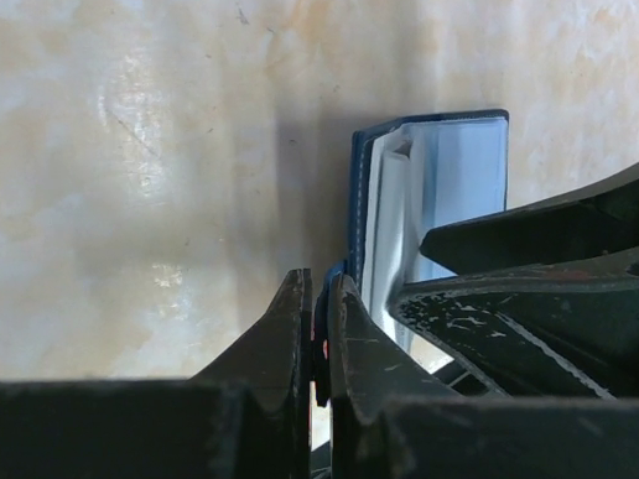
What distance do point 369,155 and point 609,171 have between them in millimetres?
269

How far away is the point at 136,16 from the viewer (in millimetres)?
149

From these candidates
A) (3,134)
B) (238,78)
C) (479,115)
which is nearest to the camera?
(3,134)

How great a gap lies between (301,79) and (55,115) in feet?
0.277

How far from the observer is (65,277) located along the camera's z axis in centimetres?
15.2

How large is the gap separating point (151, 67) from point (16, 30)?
0.036 m

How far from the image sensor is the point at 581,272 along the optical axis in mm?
152

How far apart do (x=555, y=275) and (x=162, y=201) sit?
0.393 feet

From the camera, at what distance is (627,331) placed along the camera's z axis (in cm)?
14.9

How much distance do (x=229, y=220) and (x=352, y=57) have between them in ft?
0.261

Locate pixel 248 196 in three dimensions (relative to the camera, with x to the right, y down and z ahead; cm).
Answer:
(-2.5, -1.5, 18.6)

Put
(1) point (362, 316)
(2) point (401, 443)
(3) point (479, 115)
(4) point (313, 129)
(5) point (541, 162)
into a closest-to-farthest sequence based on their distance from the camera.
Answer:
(2) point (401, 443) < (1) point (362, 316) < (4) point (313, 129) < (3) point (479, 115) < (5) point (541, 162)

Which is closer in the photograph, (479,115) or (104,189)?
(104,189)

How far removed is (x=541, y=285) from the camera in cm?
15.5

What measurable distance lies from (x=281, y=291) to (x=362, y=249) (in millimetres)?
77

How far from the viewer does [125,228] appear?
6.31 inches

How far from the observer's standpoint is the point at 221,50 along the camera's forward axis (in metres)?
0.168

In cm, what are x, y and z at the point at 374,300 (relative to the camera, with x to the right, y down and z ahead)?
(2.1, 2.3, 20.3)

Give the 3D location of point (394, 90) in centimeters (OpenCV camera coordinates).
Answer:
(3.1, -6.2, 22.2)

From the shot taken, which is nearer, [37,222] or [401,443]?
[401,443]

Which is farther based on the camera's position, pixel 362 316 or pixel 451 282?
pixel 451 282

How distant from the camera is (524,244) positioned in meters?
0.207

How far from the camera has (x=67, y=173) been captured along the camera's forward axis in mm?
146
